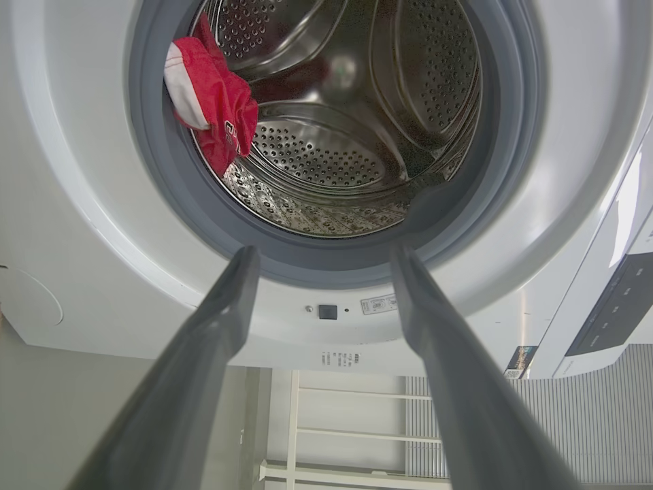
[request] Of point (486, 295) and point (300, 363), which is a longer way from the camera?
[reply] point (300, 363)
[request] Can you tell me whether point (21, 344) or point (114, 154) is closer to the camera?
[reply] point (114, 154)
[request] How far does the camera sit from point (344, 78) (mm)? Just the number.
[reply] 609
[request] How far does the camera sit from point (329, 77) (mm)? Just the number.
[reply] 609
